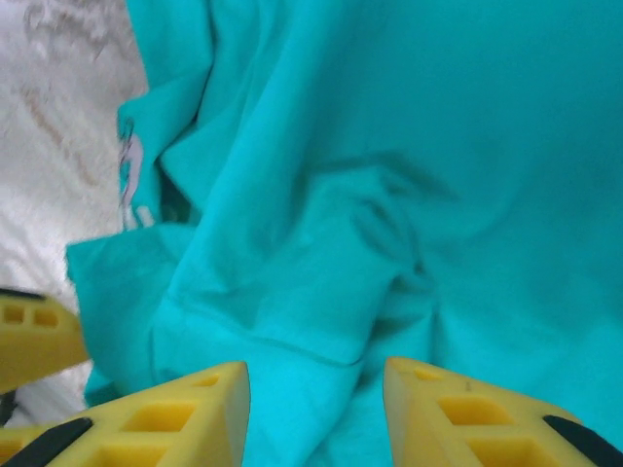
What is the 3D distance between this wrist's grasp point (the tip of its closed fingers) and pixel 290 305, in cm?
4.6

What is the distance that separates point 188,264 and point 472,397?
0.368 feet

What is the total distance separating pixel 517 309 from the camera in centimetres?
14.0

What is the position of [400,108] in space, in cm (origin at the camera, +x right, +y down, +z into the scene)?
(3.8, -5.5, 16.5)

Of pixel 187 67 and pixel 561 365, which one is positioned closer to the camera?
pixel 561 365

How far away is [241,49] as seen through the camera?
0.650 ft

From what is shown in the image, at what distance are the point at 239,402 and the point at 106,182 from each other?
0.234m

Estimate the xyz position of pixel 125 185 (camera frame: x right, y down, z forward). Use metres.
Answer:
(-0.107, -0.028, 0.216)

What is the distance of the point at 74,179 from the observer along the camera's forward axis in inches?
11.12

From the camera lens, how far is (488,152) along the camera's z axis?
150 millimetres

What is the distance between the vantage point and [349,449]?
0.159m

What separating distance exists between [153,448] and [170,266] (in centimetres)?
13.3

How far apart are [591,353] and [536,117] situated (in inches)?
3.45

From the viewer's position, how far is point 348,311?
131 mm

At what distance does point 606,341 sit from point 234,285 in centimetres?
13.6

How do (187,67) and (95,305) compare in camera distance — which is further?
(187,67)

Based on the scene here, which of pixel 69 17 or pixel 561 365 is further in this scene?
pixel 69 17

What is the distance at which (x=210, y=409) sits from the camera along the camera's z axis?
0.068 m

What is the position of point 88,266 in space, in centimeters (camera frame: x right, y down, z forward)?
(-10.3, 1.5, 17.2)

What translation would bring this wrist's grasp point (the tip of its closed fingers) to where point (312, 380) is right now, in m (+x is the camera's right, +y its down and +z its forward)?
(-0.001, 0.019, 0.047)

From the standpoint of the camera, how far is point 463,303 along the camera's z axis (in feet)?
0.474

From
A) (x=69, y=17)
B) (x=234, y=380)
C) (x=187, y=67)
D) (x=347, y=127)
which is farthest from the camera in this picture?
(x=69, y=17)

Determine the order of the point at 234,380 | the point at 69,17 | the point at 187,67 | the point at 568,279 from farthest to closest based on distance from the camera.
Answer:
the point at 69,17
the point at 187,67
the point at 568,279
the point at 234,380

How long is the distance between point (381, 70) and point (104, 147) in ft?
0.666

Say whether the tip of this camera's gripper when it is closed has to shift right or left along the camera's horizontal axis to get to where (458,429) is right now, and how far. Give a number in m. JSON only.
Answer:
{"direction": "right", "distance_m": 0.022}

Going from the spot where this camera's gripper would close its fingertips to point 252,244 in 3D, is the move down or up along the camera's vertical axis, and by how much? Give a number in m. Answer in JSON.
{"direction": "up", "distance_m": 0.031}

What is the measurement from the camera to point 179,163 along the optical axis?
0.186 meters
